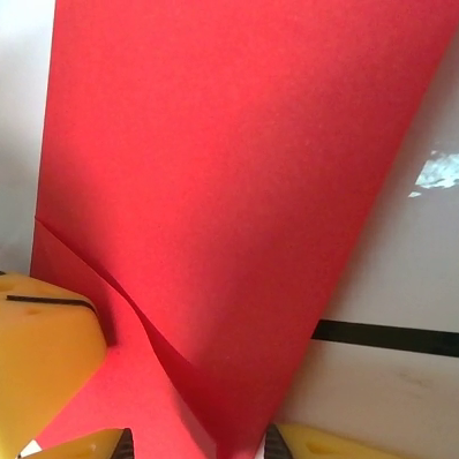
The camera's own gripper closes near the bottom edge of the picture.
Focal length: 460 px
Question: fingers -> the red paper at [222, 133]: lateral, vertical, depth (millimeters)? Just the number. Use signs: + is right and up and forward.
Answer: (+4, +59, +20)

